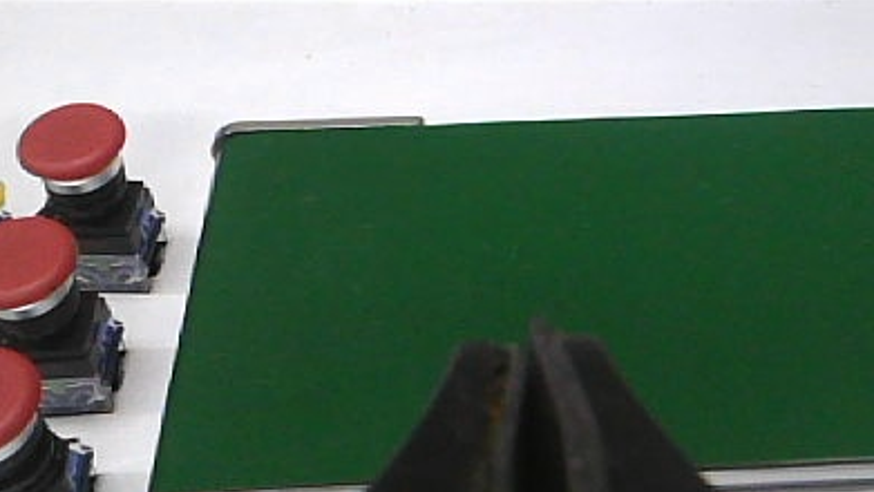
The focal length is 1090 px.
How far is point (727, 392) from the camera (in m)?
0.34
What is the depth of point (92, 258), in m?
0.43
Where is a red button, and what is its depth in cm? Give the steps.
Location: (74, 142)
Endpoints: (19, 142), (124, 142)
Span in pixels = 124 - 19 = 105 px
True span ≈ 3.8 cm
Distance = focal length × true span / span in pixels = 1090 × 3.8 / 105 = 39.4 cm
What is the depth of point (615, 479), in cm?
8.5
